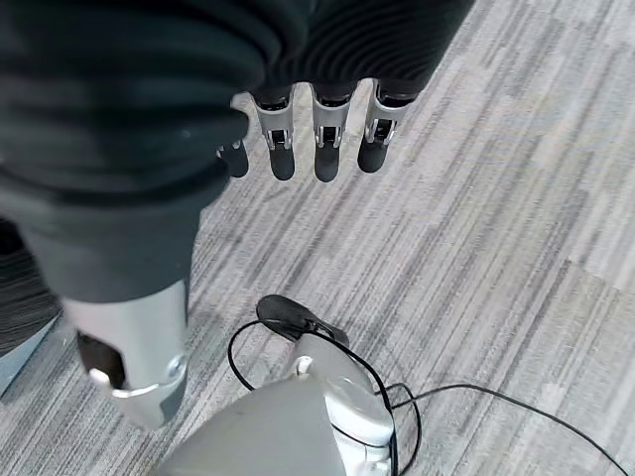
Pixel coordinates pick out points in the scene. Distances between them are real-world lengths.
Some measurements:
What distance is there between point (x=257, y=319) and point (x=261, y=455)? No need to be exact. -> Around 18 in.
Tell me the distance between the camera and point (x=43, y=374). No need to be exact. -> Around 22 in.
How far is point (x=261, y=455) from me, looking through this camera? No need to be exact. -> Around 5 in.
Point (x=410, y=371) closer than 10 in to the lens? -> No.
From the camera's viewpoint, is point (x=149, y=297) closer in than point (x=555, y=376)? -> Yes.
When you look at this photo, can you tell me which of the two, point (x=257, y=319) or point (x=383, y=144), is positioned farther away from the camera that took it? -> Point (x=257, y=319).
